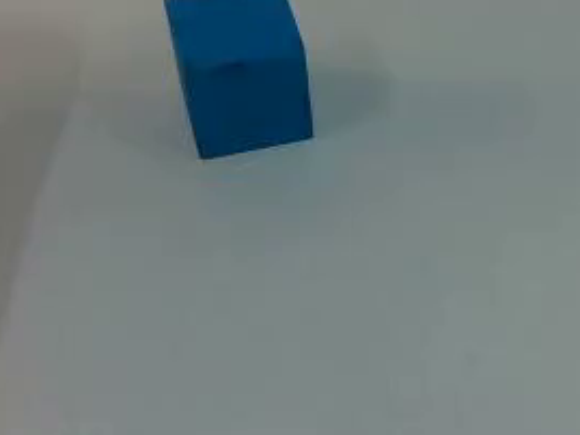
<question>How far away from the viewer does the blue cube at pixel 238,67 sit, in cm? Just the number.</question>
<answer>54.1</answer>
<question>How far away from the viewer does the spot at 503,197 sit, in cm? Just the number.</question>
<answer>54.1</answer>
<question>How far away from the viewer does the spot at 374,319 sit, in cm? Just the number.</question>
<answer>50.0</answer>
